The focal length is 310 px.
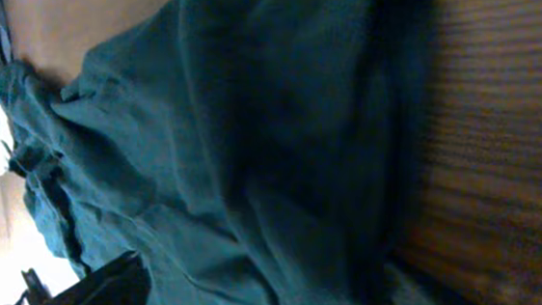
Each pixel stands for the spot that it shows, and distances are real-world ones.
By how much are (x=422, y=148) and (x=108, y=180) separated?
0.19m

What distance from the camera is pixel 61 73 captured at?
0.996 ft

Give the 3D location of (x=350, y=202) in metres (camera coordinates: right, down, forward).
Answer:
(0.024, 0.015, 0.094)

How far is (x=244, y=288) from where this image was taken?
11.6cm

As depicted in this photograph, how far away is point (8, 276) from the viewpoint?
0.86 metres

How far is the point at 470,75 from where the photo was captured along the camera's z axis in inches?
3.03

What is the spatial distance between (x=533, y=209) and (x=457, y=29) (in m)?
0.04

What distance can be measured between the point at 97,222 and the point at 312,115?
0.791ft

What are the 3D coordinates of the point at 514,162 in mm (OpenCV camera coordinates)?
(56, 2, 73)

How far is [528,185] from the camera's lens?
2.84 inches

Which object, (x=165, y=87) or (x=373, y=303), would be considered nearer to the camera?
(x=373, y=303)

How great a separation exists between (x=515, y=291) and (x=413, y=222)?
26 millimetres

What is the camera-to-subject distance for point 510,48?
71 mm

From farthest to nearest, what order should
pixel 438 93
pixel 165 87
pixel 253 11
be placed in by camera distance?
pixel 165 87
pixel 253 11
pixel 438 93

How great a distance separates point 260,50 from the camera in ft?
0.35

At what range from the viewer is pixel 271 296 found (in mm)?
109

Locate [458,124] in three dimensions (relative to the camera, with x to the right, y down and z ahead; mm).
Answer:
(47, -7, 80)

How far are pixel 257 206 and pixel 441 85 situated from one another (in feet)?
0.21

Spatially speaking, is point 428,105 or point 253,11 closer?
point 428,105

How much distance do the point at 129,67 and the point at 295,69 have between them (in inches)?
4.13

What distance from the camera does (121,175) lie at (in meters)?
0.20

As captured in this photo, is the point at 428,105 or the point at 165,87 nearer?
the point at 428,105

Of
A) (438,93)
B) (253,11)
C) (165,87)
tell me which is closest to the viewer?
(438,93)
